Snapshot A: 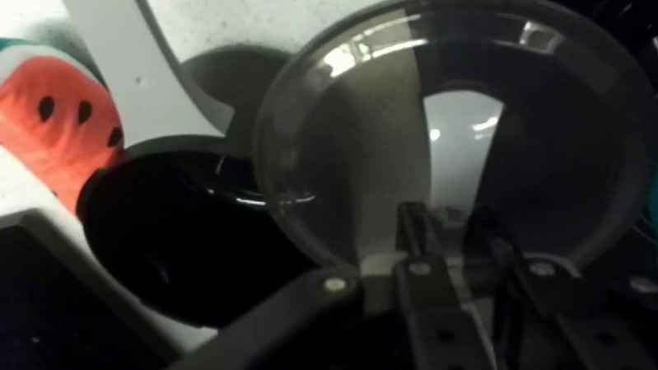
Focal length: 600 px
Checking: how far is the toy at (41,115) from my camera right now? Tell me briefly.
Looks like 0.243 meters.
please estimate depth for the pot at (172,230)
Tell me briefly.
0.274 meters, roughly.
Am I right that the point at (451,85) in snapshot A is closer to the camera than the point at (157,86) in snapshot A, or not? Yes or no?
Yes
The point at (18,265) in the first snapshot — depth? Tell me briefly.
Around 0.383 meters.
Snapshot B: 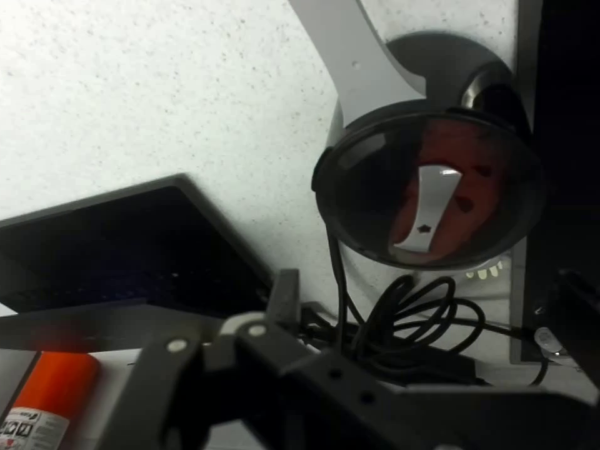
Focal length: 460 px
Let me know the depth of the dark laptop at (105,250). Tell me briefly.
Approximately 0.444 meters.
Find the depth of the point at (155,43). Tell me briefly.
Roughly 0.283 meters from the viewpoint.
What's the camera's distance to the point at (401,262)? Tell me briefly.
Around 0.246 meters.
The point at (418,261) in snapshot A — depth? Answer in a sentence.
The depth is 0.128 meters.
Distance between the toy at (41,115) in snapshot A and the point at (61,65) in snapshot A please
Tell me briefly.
0.024 meters
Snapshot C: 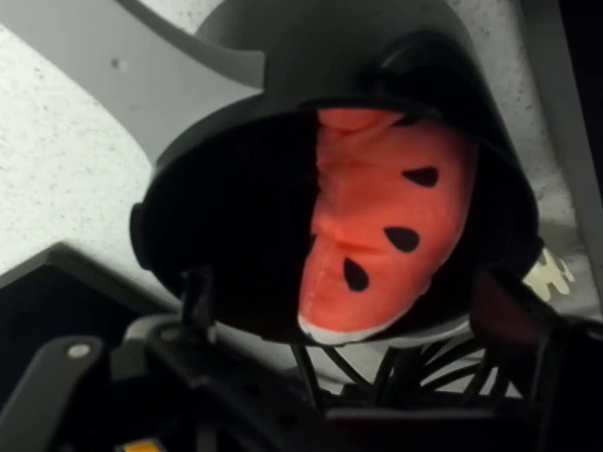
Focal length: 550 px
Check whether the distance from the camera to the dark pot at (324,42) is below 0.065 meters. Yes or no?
No
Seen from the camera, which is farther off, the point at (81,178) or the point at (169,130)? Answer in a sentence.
The farther one is the point at (81,178).
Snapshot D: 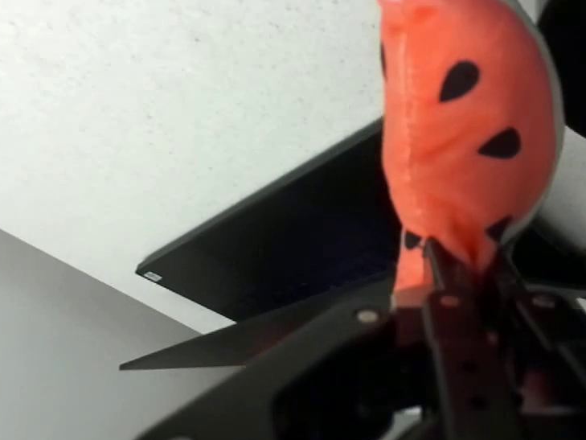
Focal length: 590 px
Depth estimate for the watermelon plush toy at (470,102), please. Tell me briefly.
Around 0.134 meters.
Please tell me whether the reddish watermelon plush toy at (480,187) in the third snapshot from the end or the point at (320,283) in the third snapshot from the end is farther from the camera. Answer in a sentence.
The point at (320,283) in the third snapshot from the end is more distant.
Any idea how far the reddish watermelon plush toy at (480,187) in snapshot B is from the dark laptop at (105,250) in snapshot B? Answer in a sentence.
I get 0.360 meters.
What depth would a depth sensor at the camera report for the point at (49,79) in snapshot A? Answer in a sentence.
It's 0.242 meters away.
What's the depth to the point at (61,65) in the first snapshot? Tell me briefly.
About 0.251 meters.
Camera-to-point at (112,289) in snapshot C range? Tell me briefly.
Approximately 0.309 meters.
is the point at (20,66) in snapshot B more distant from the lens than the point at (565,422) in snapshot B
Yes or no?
Yes
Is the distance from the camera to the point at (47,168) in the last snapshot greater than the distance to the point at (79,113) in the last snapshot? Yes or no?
Yes
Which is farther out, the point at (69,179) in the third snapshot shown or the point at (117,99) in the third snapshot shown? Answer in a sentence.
The point at (69,179) in the third snapshot shown is deeper.
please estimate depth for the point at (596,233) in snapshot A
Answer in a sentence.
It's 0.184 meters away.
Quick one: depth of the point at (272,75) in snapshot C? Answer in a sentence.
It's 0.129 meters away.
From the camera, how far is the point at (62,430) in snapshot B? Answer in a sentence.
The depth is 0.666 meters.
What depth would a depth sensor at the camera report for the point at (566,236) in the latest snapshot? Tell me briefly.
0.422 meters, roughly.
